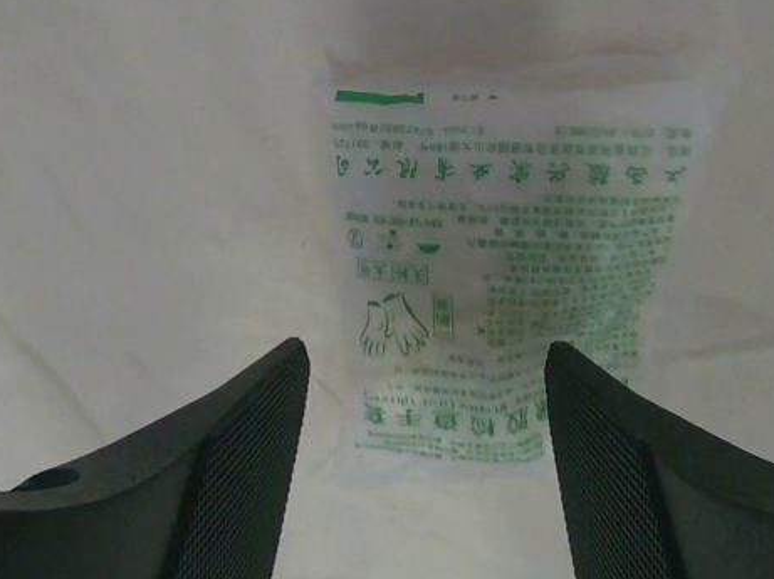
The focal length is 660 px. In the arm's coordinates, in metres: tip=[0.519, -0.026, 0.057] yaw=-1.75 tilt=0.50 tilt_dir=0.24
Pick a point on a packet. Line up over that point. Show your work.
Packet: at (512, 276)
Going straight down, the gripper lands at: (432, 338)
Error right in the image ≈ 0.018 m
Error up in the image ≈ 0.019 m
Image right, in the arm's axes = (cos(yaw), sin(yaw)) = (cos(-1.75), sin(-1.75)) = (-0.178, -0.984)
Image up, in the arm's axes = (-sin(yaw), cos(yaw)) = (0.984, -0.178)
Move = error right * image right + error up * image up = 0.018 * (-0.178, -0.984) + 0.019 * (0.984, -0.178) = (0.015, -0.021) m
Goal = tip + move = (0.519, -0.026) + (0.015, -0.021) = (0.534, -0.047) m
Distance to move = sqrt(0.015^2 + (-0.021)^2) = 0.026 m
Lined up to begin with (within 0.02 m)? 0.026 >= 0.02, so no
